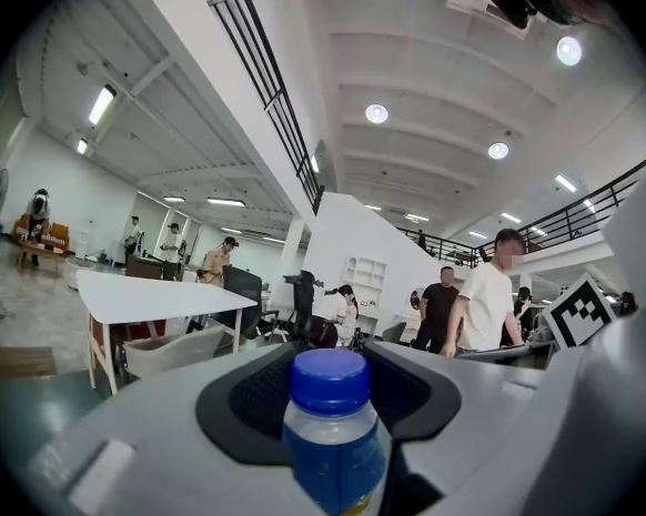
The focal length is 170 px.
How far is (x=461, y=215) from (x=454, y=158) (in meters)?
3.309

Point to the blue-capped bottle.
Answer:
(331, 442)

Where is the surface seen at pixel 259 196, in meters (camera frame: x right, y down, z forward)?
(-1.518, -1.457, 3.745)

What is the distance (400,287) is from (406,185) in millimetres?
5301

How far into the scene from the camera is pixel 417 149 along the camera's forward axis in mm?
4821

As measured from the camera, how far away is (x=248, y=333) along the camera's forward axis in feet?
4.522

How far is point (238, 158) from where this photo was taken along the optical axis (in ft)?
7.703

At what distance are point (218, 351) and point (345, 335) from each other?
207.2 cm

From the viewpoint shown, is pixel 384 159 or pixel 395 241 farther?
pixel 384 159

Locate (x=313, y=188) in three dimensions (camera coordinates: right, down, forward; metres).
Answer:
(-0.272, -1.987, 4.558)

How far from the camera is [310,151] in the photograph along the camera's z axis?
384.1 cm

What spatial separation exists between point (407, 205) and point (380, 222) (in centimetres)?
528.0

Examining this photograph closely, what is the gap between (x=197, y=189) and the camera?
12.353ft

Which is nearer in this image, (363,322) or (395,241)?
(363,322)

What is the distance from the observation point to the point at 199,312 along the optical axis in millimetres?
746

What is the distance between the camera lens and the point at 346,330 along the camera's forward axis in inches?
111.62

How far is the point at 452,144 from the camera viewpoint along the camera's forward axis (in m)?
4.065

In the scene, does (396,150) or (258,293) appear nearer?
(258,293)
